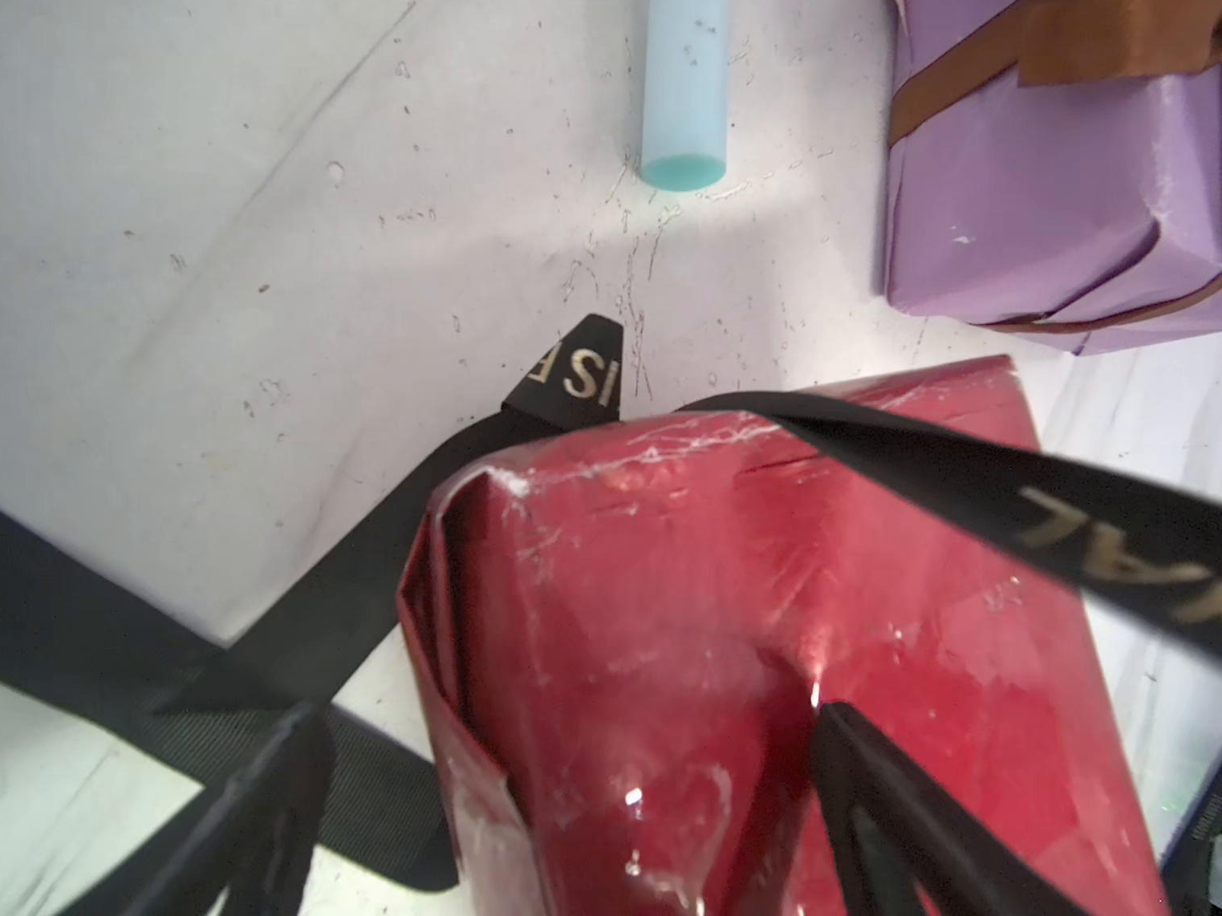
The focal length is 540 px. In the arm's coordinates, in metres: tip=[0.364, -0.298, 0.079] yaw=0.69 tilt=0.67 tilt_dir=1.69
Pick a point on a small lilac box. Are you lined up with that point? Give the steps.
Small lilac box: pixel (1073, 188)
Going straight down, the gripper lands at: (580, 733)
Error right in the image ≈ 0.158 m
Error up in the image ≈ 0.122 m
Image right, in the arm's axes = (cos(yaw), sin(yaw)) = (cos(0.69), sin(0.69)) = (0.771, 0.637)
Image up, in the arm's axes = (-sin(yaw), cos(yaw)) = (-0.637, 0.771)
Move = error right × image right + error up × image up = 0.158 × (0.771, 0.637) + 0.122 × (-0.637, 0.771) = (0.044, 0.195) m
Target = tip + move = (0.364, -0.298) + (0.044, 0.195) = (0.408, -0.103) m
Length of the move = √(0.044² + 0.195²) = 0.200 m
Lined up (within 0.02 m)? 0.200 ≥ 0.02, so no
